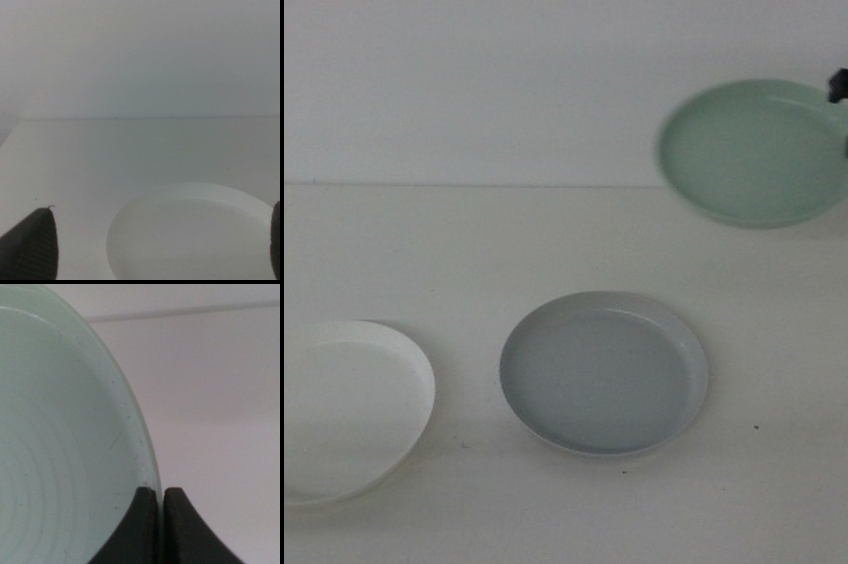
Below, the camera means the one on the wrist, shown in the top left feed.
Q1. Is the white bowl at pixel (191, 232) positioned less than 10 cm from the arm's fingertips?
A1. nope

